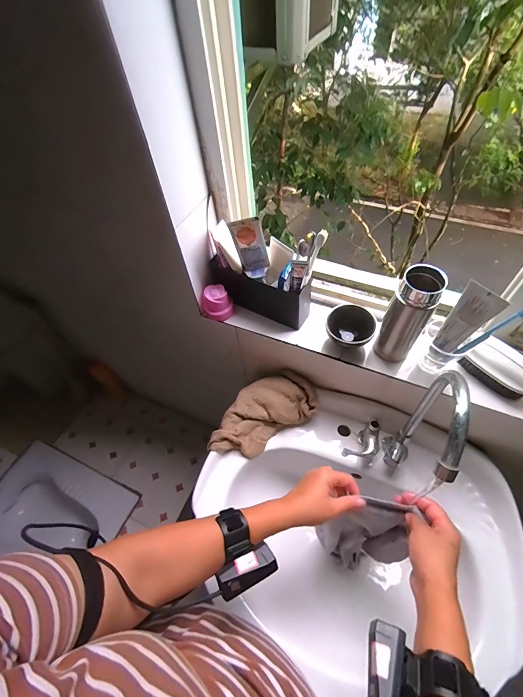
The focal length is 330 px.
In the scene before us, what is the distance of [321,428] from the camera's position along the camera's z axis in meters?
0.689

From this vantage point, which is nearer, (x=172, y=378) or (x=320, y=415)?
(x=320, y=415)

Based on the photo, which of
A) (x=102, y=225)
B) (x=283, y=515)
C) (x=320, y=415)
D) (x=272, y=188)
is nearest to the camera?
(x=283, y=515)

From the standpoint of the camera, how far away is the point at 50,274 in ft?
2.906

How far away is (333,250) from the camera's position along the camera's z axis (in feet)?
8.309

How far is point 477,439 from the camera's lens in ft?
2.173

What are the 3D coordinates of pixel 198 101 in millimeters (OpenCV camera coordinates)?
(-88, -344, 452)

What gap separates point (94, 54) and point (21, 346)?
111.0 centimetres

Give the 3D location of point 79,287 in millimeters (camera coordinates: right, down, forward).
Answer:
(-551, -184, 984)

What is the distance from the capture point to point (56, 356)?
1173mm

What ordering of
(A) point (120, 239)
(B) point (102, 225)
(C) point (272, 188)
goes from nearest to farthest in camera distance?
1. (B) point (102, 225)
2. (A) point (120, 239)
3. (C) point (272, 188)

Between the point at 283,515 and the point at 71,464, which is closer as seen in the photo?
the point at 283,515

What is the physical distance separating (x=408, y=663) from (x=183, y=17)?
2.450 feet

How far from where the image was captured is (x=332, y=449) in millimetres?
685

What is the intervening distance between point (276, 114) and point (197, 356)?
63.97 inches

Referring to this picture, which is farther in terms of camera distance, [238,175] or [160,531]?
[238,175]

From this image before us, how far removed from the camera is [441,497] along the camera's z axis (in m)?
0.619

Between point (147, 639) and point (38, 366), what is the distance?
1.166 m

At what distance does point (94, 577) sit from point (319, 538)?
1.577 feet

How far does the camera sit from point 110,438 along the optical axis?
4.210 feet

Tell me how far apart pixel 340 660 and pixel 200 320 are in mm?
1136

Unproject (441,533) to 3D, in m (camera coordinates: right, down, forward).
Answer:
(0.226, 0.233, 0.410)

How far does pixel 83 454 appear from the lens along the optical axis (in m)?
1.254
